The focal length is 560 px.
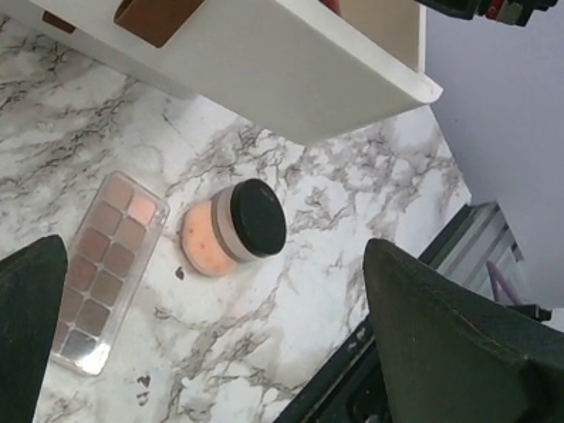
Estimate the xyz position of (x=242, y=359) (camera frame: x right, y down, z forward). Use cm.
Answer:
(-3.1, 11.4, 43.6)

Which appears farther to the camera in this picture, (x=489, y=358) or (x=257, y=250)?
(x=257, y=250)

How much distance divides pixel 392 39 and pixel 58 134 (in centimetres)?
22.8

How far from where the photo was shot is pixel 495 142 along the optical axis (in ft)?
2.420

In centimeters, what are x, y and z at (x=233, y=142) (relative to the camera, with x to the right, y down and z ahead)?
(-4.2, -6.0, 47.7)

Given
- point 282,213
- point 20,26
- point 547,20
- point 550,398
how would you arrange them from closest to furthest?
1. point 550,398
2. point 20,26
3. point 282,213
4. point 547,20

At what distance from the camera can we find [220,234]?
1.381ft

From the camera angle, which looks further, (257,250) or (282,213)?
(282,213)

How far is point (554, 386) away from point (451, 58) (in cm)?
71.3

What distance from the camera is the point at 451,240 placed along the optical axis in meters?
0.695

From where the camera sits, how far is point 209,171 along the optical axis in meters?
0.453

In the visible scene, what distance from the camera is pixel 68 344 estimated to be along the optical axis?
0.336 metres

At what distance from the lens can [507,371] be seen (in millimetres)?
74

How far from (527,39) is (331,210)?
330mm

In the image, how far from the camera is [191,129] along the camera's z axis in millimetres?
448

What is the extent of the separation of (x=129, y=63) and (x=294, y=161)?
0.602 ft

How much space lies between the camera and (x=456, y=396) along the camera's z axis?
0.091 meters

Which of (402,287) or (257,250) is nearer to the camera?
(402,287)

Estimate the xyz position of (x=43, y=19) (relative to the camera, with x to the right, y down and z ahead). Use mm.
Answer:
(-156, -126, 346)

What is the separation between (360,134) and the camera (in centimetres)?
60.9

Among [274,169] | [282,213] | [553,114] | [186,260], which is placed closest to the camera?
[186,260]

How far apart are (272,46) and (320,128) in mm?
71

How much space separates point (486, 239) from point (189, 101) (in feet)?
1.547
